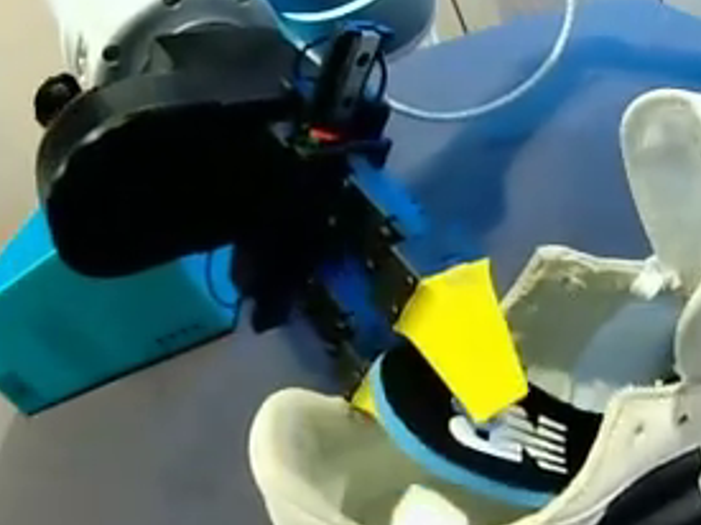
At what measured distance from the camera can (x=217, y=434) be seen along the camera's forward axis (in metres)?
0.35

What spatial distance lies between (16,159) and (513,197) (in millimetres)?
2480

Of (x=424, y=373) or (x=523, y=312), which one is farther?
(x=523, y=312)

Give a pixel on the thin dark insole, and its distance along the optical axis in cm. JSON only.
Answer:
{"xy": [500, 447], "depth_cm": 14.1}

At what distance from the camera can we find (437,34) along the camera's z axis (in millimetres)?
2110

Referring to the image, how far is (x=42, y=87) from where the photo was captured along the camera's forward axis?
1524 millimetres

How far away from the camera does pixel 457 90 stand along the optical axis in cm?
67.3

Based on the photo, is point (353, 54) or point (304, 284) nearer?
point (353, 54)

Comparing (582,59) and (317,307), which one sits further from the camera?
(582,59)

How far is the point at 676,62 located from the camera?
0.52 m

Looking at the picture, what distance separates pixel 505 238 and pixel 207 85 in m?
0.27

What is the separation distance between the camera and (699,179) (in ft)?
0.40

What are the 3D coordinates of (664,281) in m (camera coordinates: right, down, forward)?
(0.100, 0.002, 0.153)

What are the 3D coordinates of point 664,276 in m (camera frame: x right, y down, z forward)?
(0.100, 0.000, 0.152)

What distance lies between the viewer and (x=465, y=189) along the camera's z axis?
0.46 m

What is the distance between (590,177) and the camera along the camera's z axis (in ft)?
1.31

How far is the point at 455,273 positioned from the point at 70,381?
46.6 centimetres

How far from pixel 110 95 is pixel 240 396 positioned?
0.863 feet
